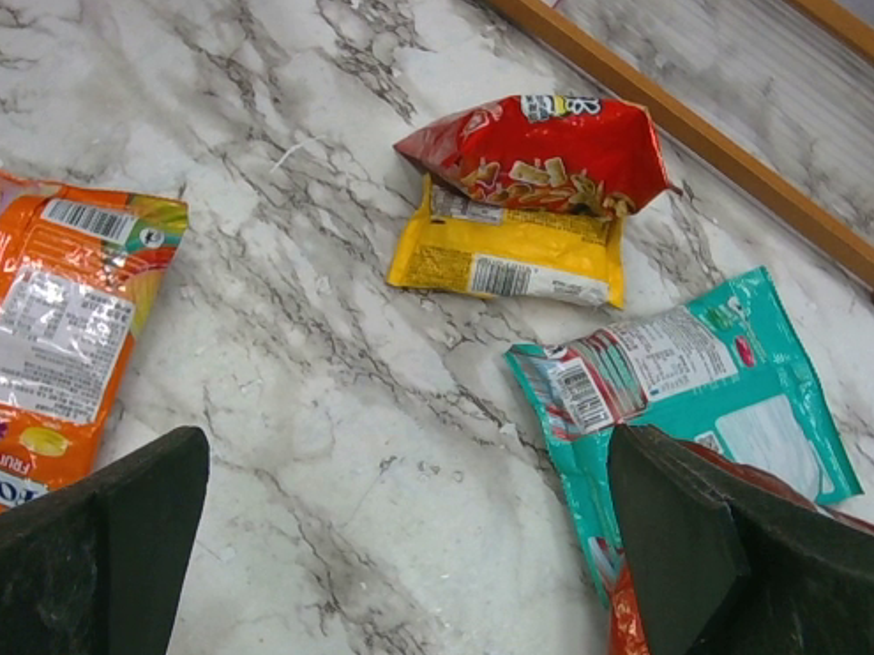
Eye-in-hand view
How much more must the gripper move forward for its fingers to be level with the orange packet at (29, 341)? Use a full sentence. Along where the gripper points, the separation between its tips and the orange packet at (29, 341) is 11.0 centimeters.
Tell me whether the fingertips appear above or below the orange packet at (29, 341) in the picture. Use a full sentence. In the picture, the fingertips are below the orange packet at (29, 341).
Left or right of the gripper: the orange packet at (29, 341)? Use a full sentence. With respect to the fingers, the orange packet at (29, 341) is located on the left.
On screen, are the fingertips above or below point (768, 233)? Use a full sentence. The fingertips appear below point (768, 233) in the picture.
